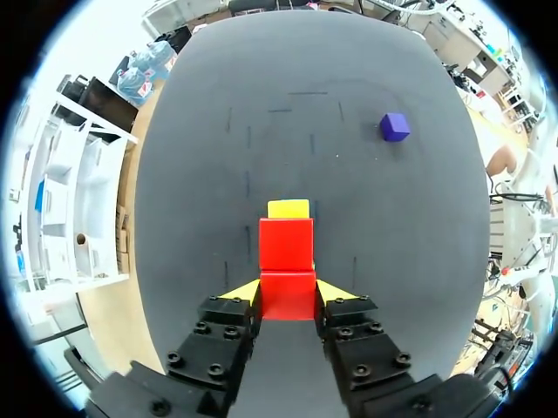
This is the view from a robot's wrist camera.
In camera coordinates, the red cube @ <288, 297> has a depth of 98 mm.
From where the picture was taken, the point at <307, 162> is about 225 mm away.
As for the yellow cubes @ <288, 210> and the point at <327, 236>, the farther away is the point at <327, 236>.
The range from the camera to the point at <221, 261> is 223 mm.
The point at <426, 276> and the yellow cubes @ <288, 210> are 237 mm apart.
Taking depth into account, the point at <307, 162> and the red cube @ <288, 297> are 172 mm apart.
